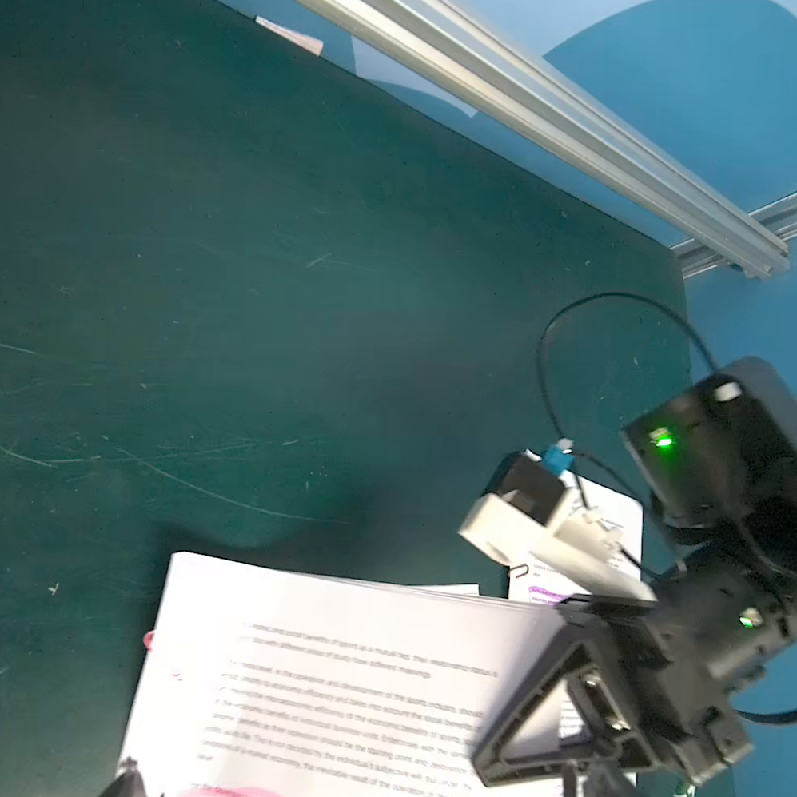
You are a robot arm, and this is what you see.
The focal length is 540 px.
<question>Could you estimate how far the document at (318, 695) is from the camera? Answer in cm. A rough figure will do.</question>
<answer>26 centimetres</answer>
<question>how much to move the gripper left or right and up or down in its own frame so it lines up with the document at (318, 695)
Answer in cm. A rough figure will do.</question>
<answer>left: 2 centimetres / down: 11 centimetres</answer>
